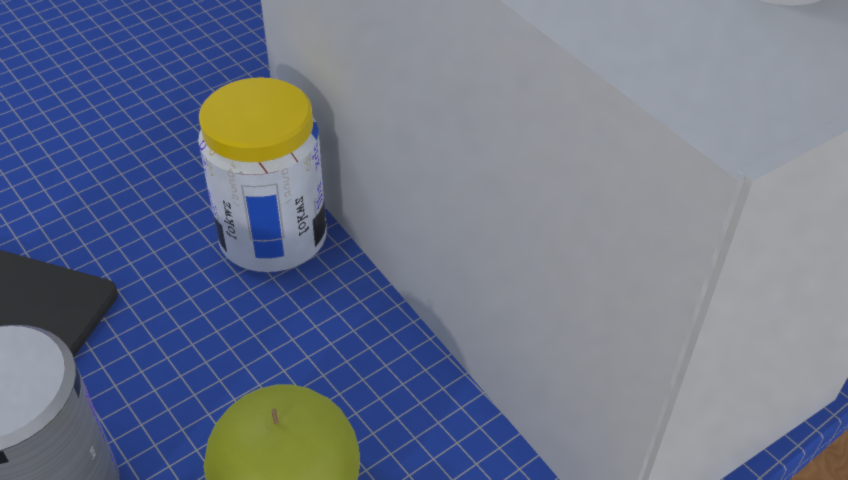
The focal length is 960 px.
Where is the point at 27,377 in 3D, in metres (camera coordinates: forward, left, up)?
(0.451, 0.186, -0.064)

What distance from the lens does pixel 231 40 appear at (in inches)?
32.88

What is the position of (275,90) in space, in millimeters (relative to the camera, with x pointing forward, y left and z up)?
(602, 93, 94)

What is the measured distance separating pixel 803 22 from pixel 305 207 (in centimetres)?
32.7

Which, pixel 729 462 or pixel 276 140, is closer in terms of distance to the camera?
pixel 729 462

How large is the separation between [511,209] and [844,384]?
0.27 metres

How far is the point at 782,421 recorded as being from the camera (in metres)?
0.54

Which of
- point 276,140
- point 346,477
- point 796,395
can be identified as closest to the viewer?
point 346,477

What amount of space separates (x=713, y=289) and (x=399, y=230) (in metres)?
0.26

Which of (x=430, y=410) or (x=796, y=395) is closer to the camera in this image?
(x=796, y=395)

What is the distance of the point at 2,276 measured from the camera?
2.067 ft

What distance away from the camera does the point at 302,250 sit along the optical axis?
0.64 m

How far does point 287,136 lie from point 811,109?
313 mm

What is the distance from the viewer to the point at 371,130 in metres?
0.57

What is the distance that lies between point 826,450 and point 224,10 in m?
0.69

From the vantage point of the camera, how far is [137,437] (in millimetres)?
556

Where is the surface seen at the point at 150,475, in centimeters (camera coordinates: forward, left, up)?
(53.9, 15.3, -13.2)

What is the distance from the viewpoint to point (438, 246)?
553 millimetres

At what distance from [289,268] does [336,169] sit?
2.88 inches

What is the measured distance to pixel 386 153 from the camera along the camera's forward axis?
562 millimetres

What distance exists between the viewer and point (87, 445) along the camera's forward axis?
0.47 m

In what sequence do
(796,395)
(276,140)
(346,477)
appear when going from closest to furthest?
(346,477), (796,395), (276,140)

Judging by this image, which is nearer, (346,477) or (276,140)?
(346,477)
